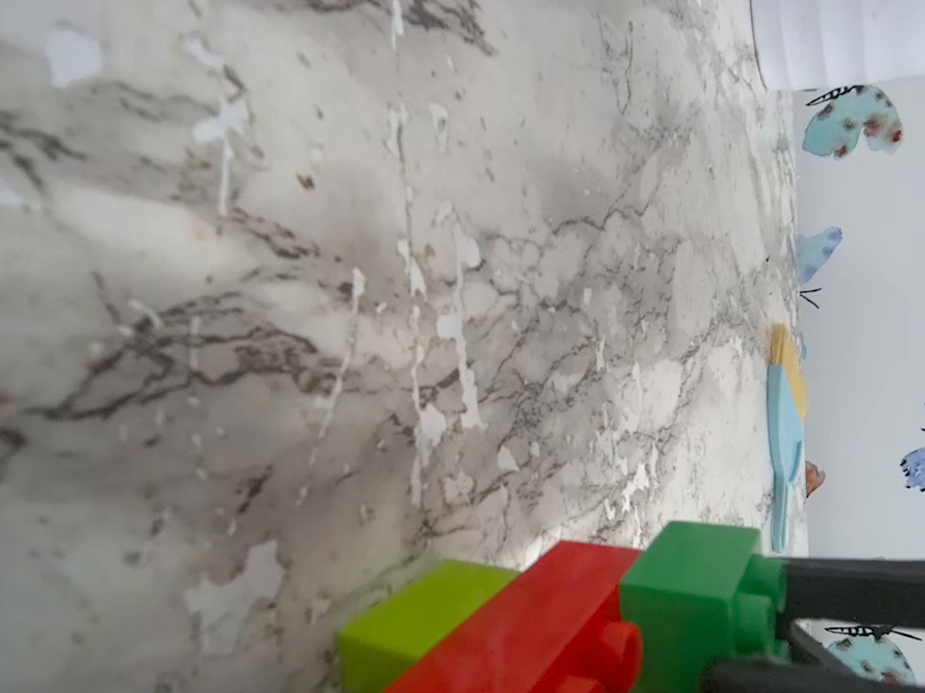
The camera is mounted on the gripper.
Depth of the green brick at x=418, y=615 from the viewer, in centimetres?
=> 9.7 centimetres
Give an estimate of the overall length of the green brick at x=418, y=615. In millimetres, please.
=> 31 millimetres
